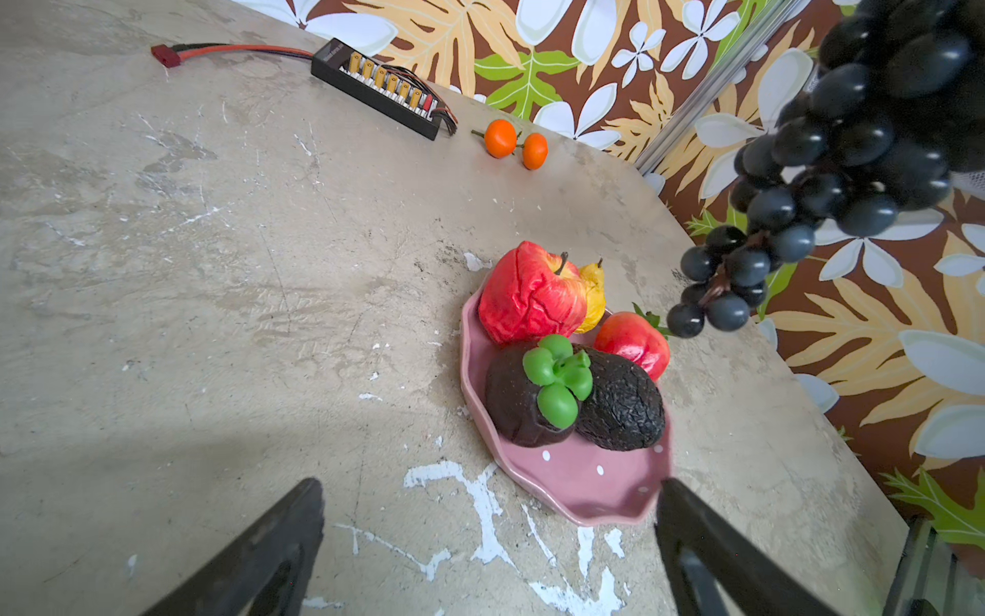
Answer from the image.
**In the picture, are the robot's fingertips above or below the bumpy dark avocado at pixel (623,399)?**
below

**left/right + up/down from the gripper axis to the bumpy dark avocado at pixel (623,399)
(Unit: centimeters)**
right: 8.5, down: 6.1

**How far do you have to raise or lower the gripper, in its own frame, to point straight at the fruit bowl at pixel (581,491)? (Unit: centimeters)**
down: 11.7

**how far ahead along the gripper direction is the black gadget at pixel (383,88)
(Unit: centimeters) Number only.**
39.0

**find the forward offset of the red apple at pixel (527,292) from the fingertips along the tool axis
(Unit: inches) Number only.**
5.5

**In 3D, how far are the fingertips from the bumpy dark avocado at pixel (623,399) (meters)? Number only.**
0.150

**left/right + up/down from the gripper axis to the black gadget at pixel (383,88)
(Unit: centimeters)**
left: 11.9, up: 11.6

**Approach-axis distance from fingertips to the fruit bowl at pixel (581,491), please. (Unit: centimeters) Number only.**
8.9

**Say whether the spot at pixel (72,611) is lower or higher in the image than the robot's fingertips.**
lower

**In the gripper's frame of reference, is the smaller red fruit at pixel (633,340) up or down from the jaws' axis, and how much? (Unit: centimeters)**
down: 6.0

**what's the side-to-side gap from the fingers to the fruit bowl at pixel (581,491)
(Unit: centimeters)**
right: 6.0

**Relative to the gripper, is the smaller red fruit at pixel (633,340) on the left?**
no

